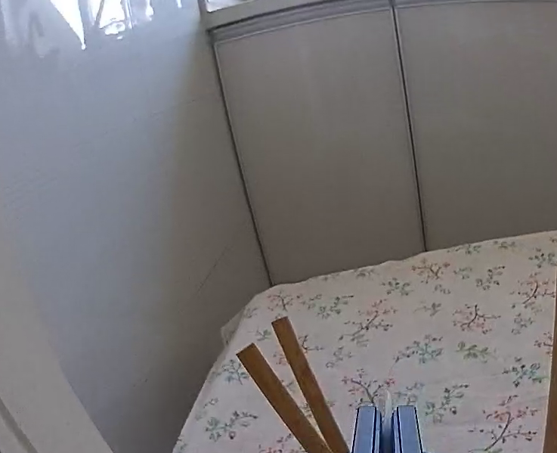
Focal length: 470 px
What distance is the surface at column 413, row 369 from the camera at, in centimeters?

Roughly 42.2 cm.

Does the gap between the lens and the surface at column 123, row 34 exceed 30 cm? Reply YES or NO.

YES.

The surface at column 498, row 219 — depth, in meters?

Roughly 1.018 m.

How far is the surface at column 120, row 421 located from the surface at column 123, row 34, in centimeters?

Roughly 53.1 cm.

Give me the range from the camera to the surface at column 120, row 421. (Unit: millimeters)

Roughly 495 mm.

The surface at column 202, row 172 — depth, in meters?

Roughly 0.885 m.

